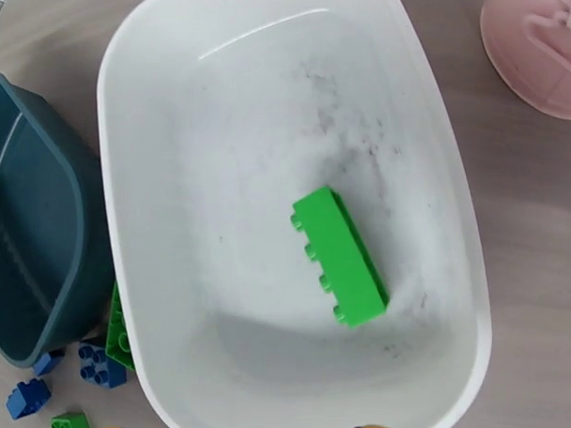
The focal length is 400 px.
Query: Give an estimate of the overall length of the green lego brick at 335,245.
Result: About 0.062 m.
Query: Need depth of the green lego brick at 335,245 from the camera.
Result: About 0.171 m from the camera.
Query: Between the big blue brick at 30,396 and the shallow white plastic tub at 259,84, which is at greater depth?
Result: The big blue brick sits farther back.
Query: To grasp the green lego brick at 335,245, what opening width is needed?
Result: 0.021 m wide.
